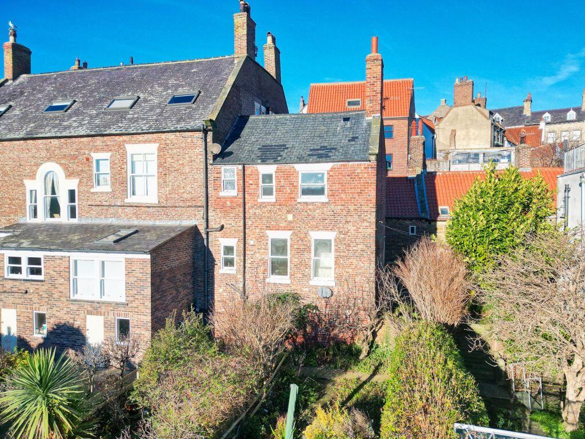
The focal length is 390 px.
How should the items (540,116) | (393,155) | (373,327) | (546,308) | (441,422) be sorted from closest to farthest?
(441,422) → (546,308) → (373,327) → (393,155) → (540,116)

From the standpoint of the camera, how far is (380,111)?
709 inches

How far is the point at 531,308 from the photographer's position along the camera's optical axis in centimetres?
1054

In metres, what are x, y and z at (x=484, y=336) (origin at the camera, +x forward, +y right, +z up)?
(15.80, 7.81, -4.77)

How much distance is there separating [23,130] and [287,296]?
640 inches

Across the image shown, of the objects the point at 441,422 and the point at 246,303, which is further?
the point at 246,303

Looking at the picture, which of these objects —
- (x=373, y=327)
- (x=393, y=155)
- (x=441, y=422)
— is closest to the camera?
(x=441, y=422)

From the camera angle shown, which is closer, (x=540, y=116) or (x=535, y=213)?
(x=535, y=213)

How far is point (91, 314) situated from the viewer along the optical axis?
1555 centimetres

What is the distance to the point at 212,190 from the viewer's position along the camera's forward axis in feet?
58.6

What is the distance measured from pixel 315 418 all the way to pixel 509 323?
563 cm

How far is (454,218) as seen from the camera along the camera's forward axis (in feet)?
60.7

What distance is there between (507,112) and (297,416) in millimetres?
78090

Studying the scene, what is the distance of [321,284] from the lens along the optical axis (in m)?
16.7

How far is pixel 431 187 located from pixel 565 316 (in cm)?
1771

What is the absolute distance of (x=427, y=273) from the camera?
15453 mm

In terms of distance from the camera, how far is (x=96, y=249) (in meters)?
15.2

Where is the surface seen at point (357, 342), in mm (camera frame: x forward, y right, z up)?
(16297, 2718, -5137)

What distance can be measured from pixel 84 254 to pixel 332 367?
1085cm

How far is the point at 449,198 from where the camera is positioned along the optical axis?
84.1ft

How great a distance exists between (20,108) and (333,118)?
1760cm

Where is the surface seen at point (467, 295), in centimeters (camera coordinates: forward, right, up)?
(1606, 721, -313)

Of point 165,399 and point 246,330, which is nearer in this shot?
point 165,399
